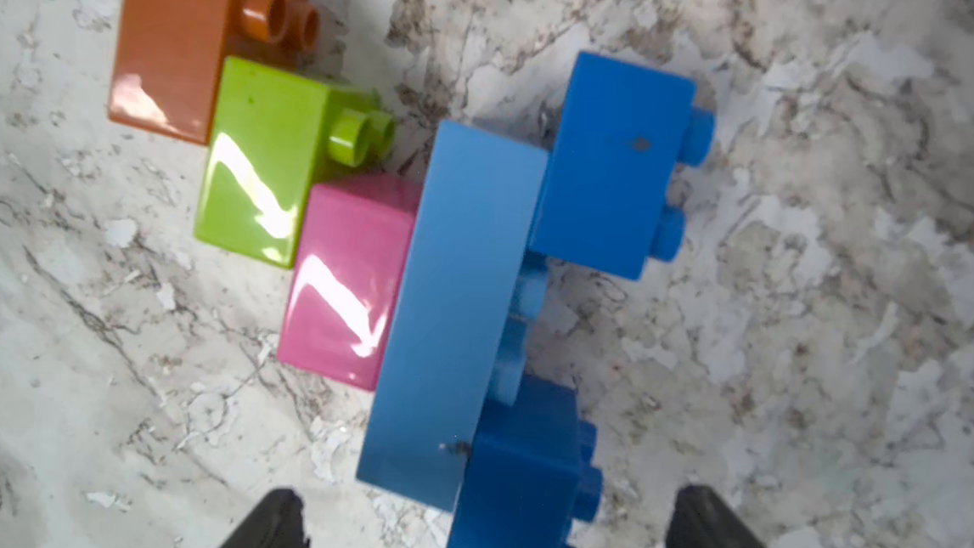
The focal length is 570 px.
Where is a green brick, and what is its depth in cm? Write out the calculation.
Position in the image: (263, 163)
Endpoints: (264, 262), (314, 80)
Span in pixels = sqrt((314 - 264)^2 + (262 - 80)^2) = 189 px
Actual span ≈ 3.2 cm
Depth = focal length * actual span / span in pixels = 570 * 3.2 / 189 = 9.7 cm
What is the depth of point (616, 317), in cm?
12.6
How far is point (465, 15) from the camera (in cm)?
12.3
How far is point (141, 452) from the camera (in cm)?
14.8
